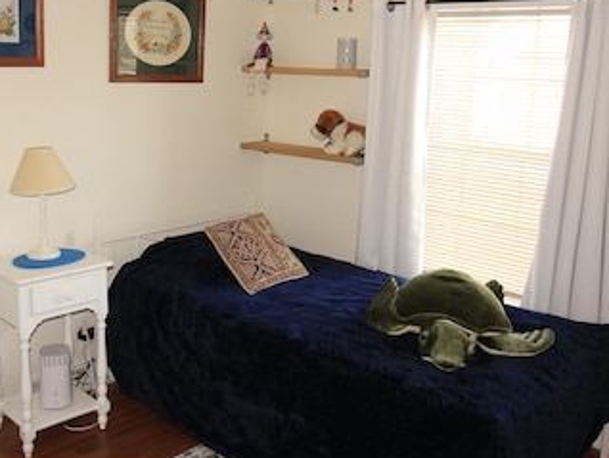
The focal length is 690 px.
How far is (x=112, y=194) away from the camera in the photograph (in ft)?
11.4

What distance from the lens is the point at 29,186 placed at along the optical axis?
108 inches

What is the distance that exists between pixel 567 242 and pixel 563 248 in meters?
0.03

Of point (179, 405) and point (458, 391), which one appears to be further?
point (179, 405)

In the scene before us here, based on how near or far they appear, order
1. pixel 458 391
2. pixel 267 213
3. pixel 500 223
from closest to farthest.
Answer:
pixel 458 391 < pixel 500 223 < pixel 267 213

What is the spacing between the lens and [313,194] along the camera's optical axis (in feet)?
13.2

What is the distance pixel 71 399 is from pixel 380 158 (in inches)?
74.2

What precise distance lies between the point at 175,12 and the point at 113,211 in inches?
43.0

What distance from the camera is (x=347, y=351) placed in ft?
8.37

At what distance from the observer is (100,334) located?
9.93ft

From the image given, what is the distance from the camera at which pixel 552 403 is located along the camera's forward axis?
7.80 feet

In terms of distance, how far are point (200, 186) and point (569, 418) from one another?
88.5 inches

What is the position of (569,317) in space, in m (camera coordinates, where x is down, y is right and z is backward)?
(0.37, 1.11, -3.03)

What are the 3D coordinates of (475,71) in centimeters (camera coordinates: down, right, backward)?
(-73, 79, -326)

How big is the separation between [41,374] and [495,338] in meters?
1.99

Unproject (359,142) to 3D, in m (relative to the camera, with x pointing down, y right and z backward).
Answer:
(-0.45, 0.28, -3.60)

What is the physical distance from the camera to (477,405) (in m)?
2.23

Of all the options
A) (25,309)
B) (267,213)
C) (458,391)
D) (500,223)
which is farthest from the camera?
(267,213)

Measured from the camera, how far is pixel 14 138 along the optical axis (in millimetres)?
3026

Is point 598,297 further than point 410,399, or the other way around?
point 598,297

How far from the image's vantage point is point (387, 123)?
3459 mm

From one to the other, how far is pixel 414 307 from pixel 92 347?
1.71 meters

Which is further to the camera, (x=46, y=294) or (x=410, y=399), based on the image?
(x=46, y=294)
